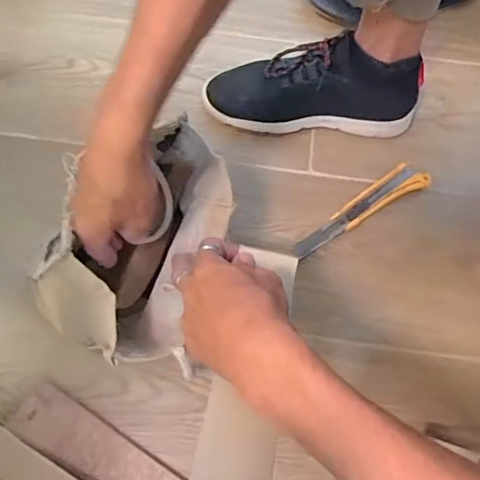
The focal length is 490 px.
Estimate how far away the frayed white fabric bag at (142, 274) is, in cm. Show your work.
Edge pixels: (176, 119), (114, 365)
Real size across the line of sight ≈ 25.2 cm
Size in the image = √((176 - 114)² + (365 - 119)²) = 254 px
Distance = focal length · real size / size in the image = 490 · 25.2 / 254 = 48.6 cm
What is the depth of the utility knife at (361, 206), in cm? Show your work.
Edge pixels: (293, 252), (427, 173)
Real size across the line of sight ≈ 18.9 cm
Size in the image = √((427 - 293)² + (252 - 173)²) = 156 px
Distance = focal length · real size / size in the image = 490 · 18.9 / 156 = 59.4 cm
